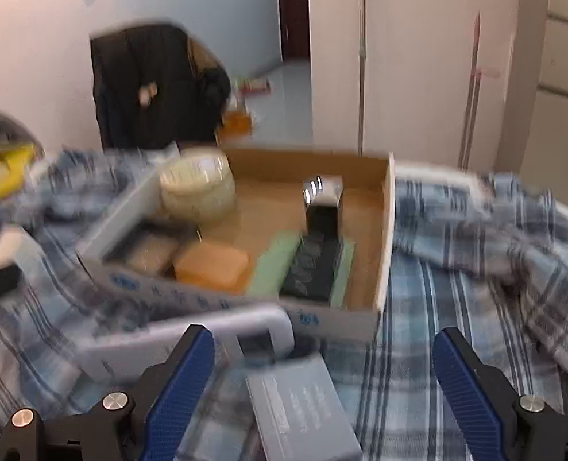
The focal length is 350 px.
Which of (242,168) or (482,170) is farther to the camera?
(482,170)

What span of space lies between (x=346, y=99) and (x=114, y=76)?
1090mm

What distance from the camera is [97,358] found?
0.632 ft

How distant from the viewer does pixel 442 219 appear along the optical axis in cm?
28.9

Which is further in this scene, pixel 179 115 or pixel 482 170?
pixel 482 170

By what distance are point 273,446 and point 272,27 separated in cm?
441.8

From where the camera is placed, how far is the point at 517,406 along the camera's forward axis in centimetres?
6.3

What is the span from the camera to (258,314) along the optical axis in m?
0.203

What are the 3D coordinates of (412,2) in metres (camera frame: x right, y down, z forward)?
(0.525, -0.996, 1.220)

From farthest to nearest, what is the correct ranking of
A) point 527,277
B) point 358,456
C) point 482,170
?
point 482,170 → point 527,277 → point 358,456

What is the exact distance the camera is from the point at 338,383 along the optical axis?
0.662 feet

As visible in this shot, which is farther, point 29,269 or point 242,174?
point 242,174

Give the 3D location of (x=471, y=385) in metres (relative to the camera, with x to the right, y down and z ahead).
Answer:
(0.048, 0.041, 0.076)

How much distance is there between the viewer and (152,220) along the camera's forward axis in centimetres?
31.8

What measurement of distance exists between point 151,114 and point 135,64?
0.802ft

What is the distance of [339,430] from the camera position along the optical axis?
0.158 meters

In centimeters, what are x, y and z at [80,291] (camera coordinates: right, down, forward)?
(-18.7, 5.4, 28.1)

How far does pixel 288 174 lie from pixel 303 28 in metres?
4.201

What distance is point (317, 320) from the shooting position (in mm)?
215

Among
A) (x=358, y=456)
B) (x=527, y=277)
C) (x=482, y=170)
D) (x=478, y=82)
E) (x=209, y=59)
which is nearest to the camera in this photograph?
(x=358, y=456)

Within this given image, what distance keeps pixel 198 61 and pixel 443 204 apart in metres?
1.380

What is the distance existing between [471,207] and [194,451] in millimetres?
304

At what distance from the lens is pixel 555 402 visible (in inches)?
6.13
